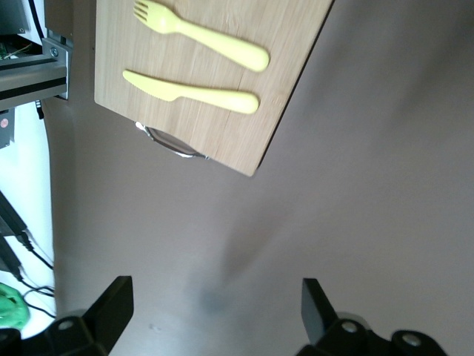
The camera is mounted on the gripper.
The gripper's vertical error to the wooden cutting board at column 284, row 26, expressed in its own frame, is 19.4 cm up.
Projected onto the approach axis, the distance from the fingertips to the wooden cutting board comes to 13.6 cm.
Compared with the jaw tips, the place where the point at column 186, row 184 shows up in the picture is higher.
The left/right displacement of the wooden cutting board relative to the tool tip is 5.6 cm right.
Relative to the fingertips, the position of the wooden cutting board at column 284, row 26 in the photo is higher.
